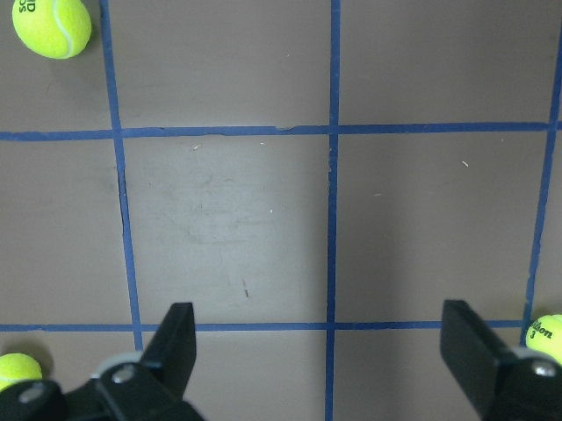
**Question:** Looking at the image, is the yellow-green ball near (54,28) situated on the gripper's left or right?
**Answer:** Easy: left.

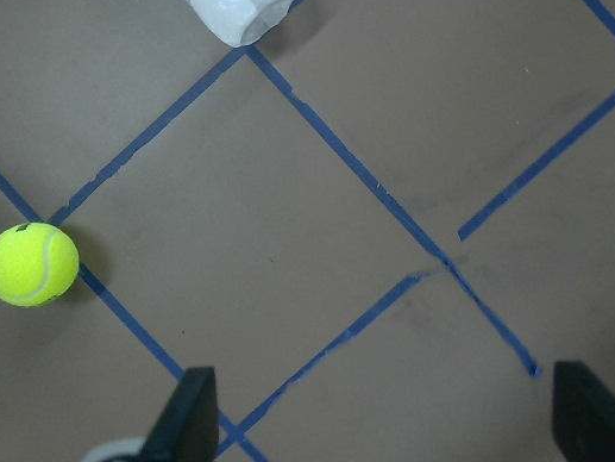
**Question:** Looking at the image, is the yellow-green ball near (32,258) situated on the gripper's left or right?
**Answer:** Easy: left.

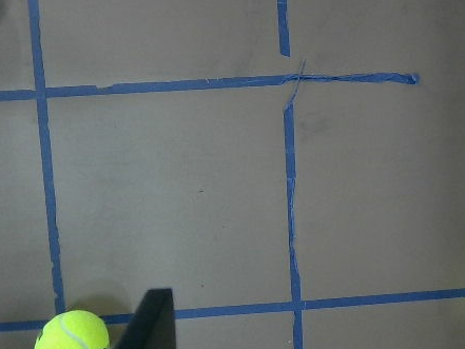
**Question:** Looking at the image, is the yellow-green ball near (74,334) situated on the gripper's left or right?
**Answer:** Easy: left.

